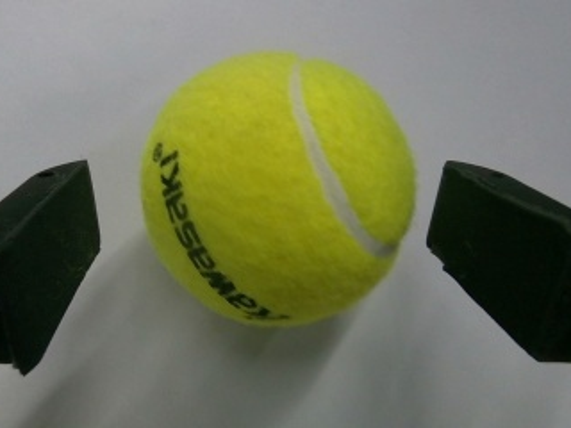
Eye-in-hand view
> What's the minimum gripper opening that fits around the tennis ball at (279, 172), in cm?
Approximately 5.8 centimeters.
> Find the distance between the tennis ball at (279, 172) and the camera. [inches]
Roughly 2.7 inches from the viewpoint.
